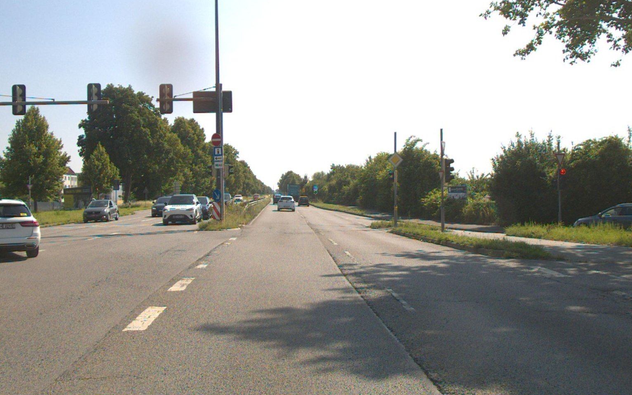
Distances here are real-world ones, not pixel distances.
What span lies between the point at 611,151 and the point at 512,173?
7425 millimetres

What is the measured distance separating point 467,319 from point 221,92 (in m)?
25.4

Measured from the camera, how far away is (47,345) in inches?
263

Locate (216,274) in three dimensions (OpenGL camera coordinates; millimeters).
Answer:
(-1845, -1366, -12396)

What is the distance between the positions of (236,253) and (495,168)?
3076 centimetres

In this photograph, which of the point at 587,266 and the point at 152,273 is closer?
the point at 152,273

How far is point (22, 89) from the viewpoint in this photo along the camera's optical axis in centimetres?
3154

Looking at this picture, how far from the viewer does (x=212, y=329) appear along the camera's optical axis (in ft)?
24.5

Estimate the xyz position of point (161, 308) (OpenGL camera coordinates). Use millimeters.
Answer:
(-2030, -1397, -8743)

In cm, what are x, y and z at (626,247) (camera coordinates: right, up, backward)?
(797, -124, -1751)

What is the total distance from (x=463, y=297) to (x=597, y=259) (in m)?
6.33

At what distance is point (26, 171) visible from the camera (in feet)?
220

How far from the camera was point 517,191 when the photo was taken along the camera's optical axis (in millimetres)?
42148

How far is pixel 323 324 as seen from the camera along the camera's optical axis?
7749 millimetres

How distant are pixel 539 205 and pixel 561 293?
32.3 metres

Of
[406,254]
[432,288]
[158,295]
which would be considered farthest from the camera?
[406,254]

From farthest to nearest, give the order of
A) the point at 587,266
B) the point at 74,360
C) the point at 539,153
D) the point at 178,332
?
the point at 539,153
the point at 587,266
the point at 178,332
the point at 74,360

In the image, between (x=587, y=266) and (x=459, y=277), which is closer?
(x=459, y=277)

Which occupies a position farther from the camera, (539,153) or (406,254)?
(539,153)

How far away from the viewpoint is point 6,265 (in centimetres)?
1490

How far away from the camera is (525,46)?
24316mm

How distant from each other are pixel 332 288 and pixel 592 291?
3991 millimetres

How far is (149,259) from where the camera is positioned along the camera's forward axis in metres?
15.4
